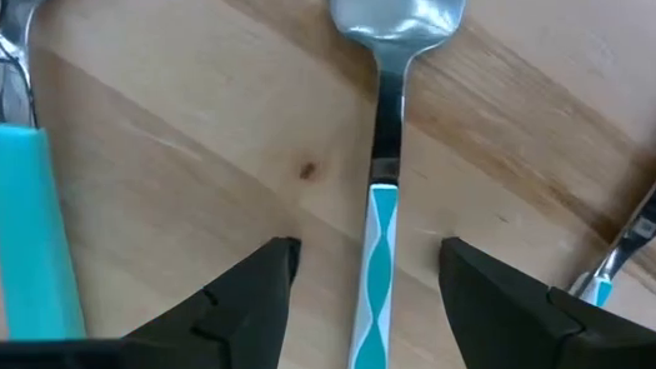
Estimate the depth separation of pixel (441, 93) relative to pixel (223, 295). In centimeters, please. No need to be exact.
I'd say 2 cm.
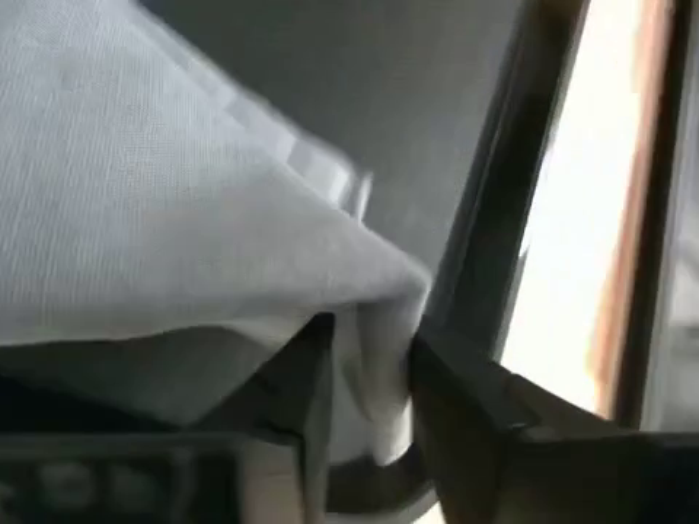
Estimate the depth separation of pixel (580, 328) relative to pixel (469, 277). In centimeters, please. No need to be exact.
I'd say 7 cm.
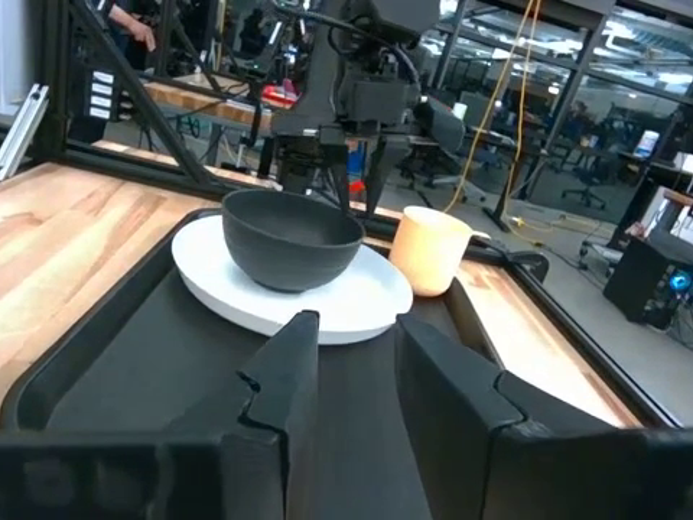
Estimate the depth separation of pixel (537, 239) relative to pixel (140, 392). In centimeters, please. No need to be exact.
I'd say 398 cm.
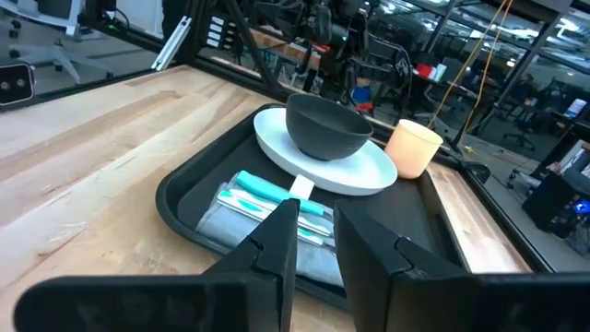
Estimate the depth separation of pixel (533, 41) relative to pixel (154, 218). In centimeters, please. No need to be exact.
I'd say 345 cm.
